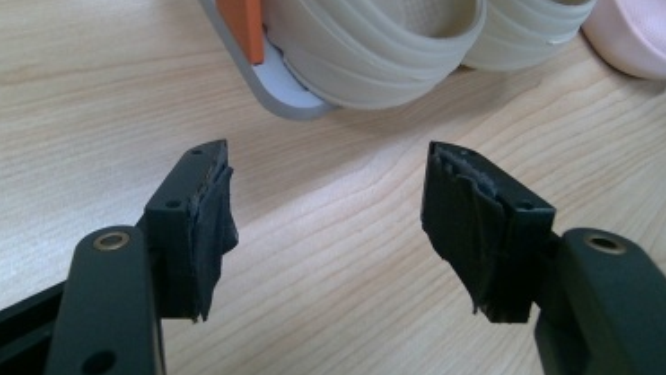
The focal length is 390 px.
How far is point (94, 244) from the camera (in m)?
0.069
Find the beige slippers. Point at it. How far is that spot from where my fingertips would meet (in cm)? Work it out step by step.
Where the fingertips would meet: at (322, 191), depth ≈ 11.4 cm
Beige slippers: at (376, 24), depth ≈ 15.1 cm
Ahead = object depth - fingertip depth = 15.1 - 11.4 = 3.7 cm
Right of the fingertips ≈ 2.4 cm
Down from the fingertips ≈ -6.2 cm
Total distance = √(ahead² + right² + down²) = √(3.7² + 2.4² + (-6.2)²) = 7.6 cm
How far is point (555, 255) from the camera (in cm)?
7.2
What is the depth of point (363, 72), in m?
0.165
